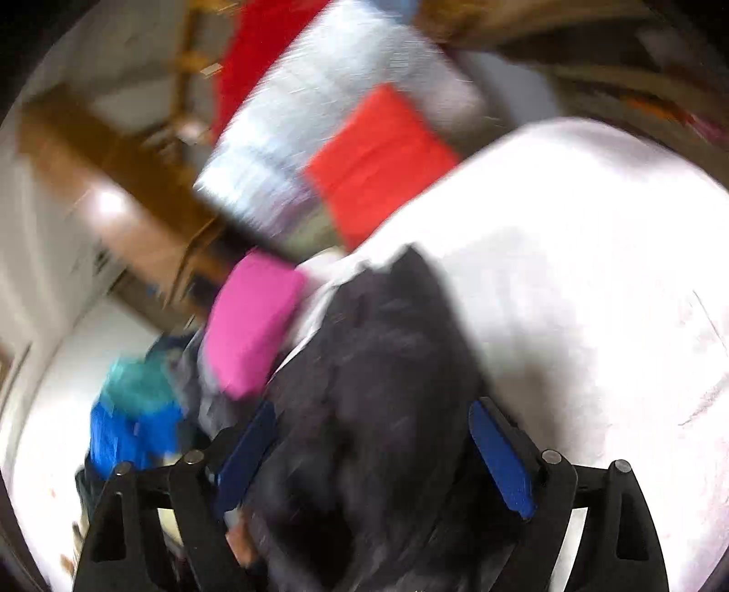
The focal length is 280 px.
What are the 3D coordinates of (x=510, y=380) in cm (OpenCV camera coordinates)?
(12.1, 5.2, 21.4)

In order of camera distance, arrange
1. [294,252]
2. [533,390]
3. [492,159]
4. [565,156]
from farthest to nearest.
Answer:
[294,252] > [492,159] > [565,156] > [533,390]

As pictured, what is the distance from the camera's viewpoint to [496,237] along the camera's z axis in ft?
1.083

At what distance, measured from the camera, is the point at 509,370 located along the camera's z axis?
0.221 metres

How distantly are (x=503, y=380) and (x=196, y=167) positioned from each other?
4.392 feet

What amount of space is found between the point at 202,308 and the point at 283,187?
0.674m

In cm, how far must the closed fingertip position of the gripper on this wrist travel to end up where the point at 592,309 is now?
20.0

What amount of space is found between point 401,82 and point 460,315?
75.3cm

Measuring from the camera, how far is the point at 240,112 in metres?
0.662

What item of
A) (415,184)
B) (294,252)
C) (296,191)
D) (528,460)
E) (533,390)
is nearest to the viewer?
(528,460)

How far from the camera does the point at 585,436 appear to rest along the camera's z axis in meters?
0.135

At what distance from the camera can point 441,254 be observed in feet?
1.334

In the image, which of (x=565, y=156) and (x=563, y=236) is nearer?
(x=563, y=236)

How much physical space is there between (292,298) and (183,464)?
22.46 inches

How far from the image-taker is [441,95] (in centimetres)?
61.1

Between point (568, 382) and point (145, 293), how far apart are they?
5325 mm

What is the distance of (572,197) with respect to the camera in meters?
0.254

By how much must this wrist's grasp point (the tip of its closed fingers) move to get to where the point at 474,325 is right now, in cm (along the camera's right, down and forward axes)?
(10.9, -3.0, 15.2)

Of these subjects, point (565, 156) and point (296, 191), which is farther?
point (296, 191)

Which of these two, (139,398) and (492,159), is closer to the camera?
(492,159)

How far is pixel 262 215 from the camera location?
3.276 feet

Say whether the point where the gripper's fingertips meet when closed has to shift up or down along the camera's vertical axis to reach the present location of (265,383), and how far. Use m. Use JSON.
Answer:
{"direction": "down", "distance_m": 0.131}

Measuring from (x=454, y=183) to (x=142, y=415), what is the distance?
116.5 cm

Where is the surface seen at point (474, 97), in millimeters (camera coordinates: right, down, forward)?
(314, -672, 599)

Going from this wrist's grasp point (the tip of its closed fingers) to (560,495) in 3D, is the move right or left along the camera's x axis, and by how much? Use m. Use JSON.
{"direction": "right", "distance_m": 0.050}

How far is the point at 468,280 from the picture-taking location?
0.330 m

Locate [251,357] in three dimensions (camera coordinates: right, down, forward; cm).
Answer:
(-28.3, 9.0, 62.1)
